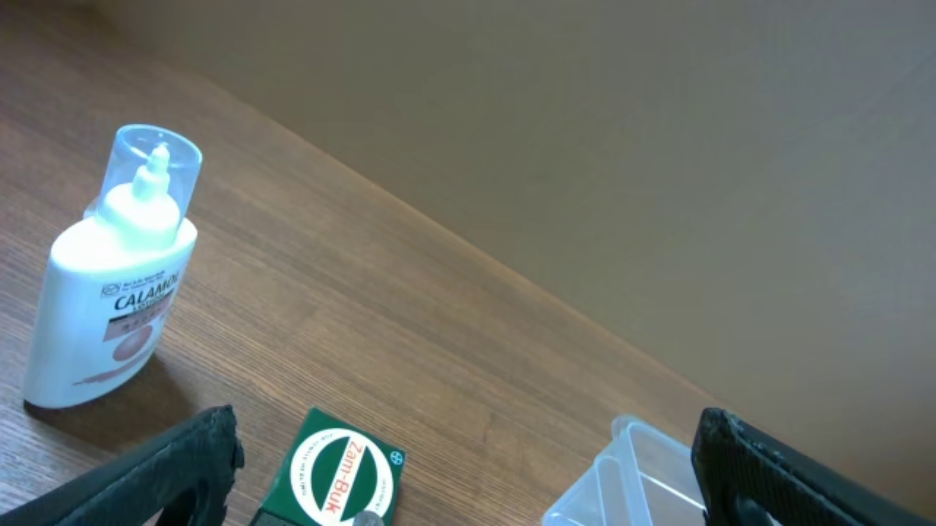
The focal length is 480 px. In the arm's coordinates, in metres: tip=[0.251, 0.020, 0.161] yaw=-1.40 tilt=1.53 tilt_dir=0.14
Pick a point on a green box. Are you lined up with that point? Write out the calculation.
Green box: at (340, 474)
Spot straight below the gripper: below the picture
Error right in the picture ≈ 0.016 m
Error up in the picture ≈ 0.092 m
Picture right, in the arm's axes = (cos(yaw), sin(yaw)) = (cos(-1.40), sin(-1.40)) = (0.170, -0.985)
Picture up, in the arm's axes = (-sin(yaw), cos(yaw)) = (0.985, 0.170)
Move = error right × picture right + error up × picture up = 0.016 × (0.170, -0.985) + 0.092 × (0.985, 0.170) = (0.093, 0.000) m
New position = tip + move = (0.251, 0.020) + (0.093, 0.000) = (0.344, 0.020) m
Distance to move = √(0.093² + 0.000²) = 0.093 m
Lined up (within 0.02 m)? 0.093 ≥ 0.02, so no
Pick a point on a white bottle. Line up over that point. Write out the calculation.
White bottle: at (119, 257)
Spot straight below the gripper: below the picture
Error right in the picture ≈ -0.110 m
Error up in the picture ≈ 0.097 m
Picture right, in the arm's axes = (cos(yaw), sin(yaw)) = (cos(-1.40), sin(-1.40)) = (0.170, -0.985)
Picture up, in the arm's axes = (-sin(yaw), cos(yaw)) = (0.985, 0.170)
Move = error right × picture right + error up × picture up = -0.110 × (0.170, -0.985) + 0.097 × (0.985, 0.170) = (0.077, 0.125) m
New position = tip + move = (0.251, 0.020) + (0.077, 0.125) = (0.328, 0.145) m
Distance to move = √(0.077² + 0.125²) = 0.147 m
Lined up already (within 0.02 m)? 0.147 ≥ 0.02, so no
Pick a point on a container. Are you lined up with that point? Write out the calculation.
Container: at (635, 490)
Spot straight below the gripper: below the picture
Error right in the picture ≈ 0.149 m
Error up in the picture ≈ 0.090 m
Picture right, in the arm's axes = (cos(yaw), sin(yaw)) = (cos(-1.40), sin(-1.40)) = (0.170, -0.985)
Picture up, in the arm's axes = (-sin(yaw), cos(yaw)) = (0.985, 0.170)
Move = error right × picture right + error up × picture up = 0.149 × (0.170, -0.985) + 0.090 × (0.985, 0.170) = (0.114, -0.131) m
New position = tip + move = (0.251, 0.020) + (0.114, -0.131) = (0.365, -0.111) m
Distance to move = √(0.114² + (-0.131)²) = 0.174 m
Lined up (within 0.02 m)? 0.174 ≥ 0.02, so no
